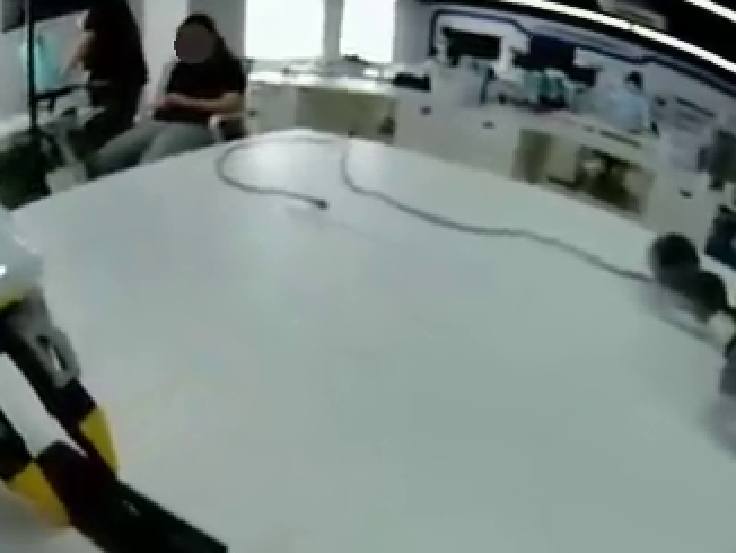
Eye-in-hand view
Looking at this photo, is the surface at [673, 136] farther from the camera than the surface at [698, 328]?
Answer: yes
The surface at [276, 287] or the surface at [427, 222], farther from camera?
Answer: surface at [427, 222]
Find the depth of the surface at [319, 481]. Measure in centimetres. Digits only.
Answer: 28.2
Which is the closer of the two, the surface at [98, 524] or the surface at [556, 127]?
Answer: surface at [98, 524]
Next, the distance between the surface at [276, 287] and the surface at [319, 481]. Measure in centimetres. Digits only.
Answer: 25.6
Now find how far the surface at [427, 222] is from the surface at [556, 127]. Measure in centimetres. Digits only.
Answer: 231.0
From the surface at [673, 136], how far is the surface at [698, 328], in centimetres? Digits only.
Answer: 277.8
